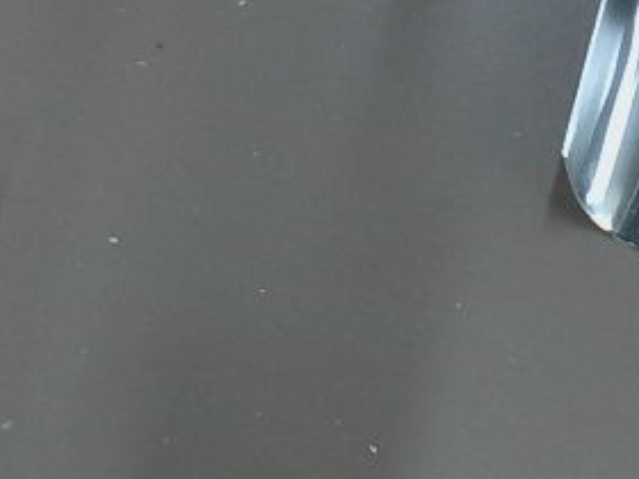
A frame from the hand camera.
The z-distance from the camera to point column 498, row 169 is 37.4 cm.
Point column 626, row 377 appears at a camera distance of 35.5 cm.
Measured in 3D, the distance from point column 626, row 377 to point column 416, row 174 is 10.3 cm.
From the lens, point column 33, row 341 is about 39.0 cm away.
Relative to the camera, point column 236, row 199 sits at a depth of 38.7 cm.
